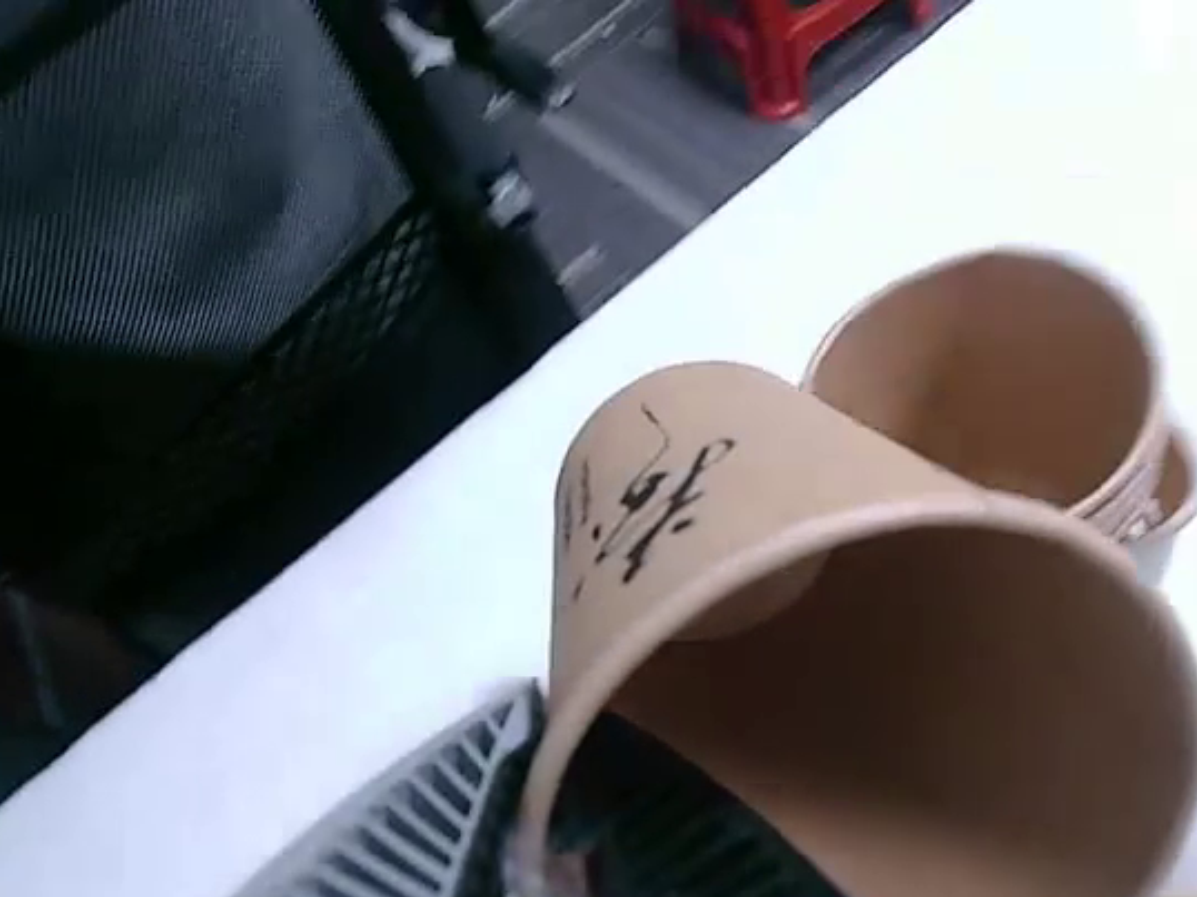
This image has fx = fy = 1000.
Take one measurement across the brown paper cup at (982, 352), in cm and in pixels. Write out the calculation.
Physical span ~ 7.3 cm
Edge pixels: (873, 298), (1160, 441)
Span in pixels = sqrt((1160 - 873)**2 + (441 - 298)**2) = 321 px
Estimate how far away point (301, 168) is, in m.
0.642
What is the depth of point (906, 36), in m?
1.569
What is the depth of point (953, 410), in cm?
27.4
